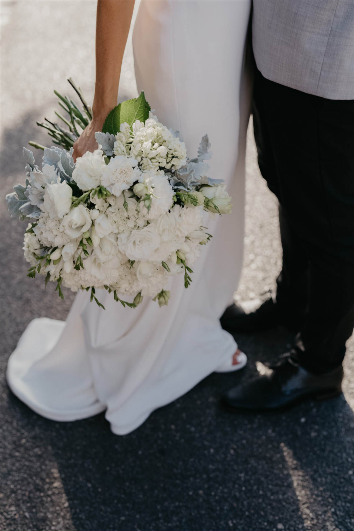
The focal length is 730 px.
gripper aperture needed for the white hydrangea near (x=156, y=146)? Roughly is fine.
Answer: 0.1 m.
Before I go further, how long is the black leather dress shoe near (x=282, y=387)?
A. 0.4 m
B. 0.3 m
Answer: B. 0.3 m
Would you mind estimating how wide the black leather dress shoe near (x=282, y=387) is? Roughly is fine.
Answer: 0.1 m.
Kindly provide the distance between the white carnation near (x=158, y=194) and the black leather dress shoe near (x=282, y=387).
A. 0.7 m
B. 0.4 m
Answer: A. 0.7 m
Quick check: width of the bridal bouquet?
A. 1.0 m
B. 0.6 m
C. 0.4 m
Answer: C. 0.4 m
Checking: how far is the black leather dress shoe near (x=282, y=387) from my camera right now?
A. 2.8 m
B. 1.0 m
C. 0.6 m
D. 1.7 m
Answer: D. 1.7 m
